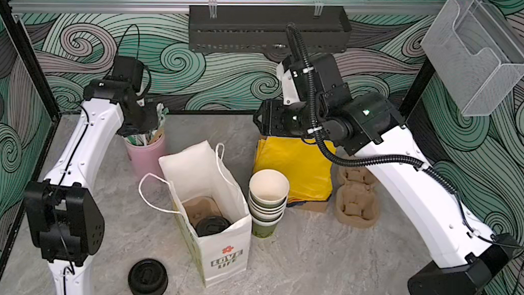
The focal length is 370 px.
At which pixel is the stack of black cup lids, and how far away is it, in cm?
(148, 279), 83.4 cm
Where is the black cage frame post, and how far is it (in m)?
(50, 106), 1.219 m
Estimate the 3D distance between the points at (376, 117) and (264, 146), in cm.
60.0
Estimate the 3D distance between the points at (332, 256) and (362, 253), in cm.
7.9
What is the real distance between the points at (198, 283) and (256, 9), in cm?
69.8
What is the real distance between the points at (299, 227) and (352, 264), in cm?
15.3
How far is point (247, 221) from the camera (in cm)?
69.4
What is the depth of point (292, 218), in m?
0.984
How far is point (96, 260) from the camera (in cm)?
91.2
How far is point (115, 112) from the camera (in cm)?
63.3
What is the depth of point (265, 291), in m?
0.861
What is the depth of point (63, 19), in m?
1.018
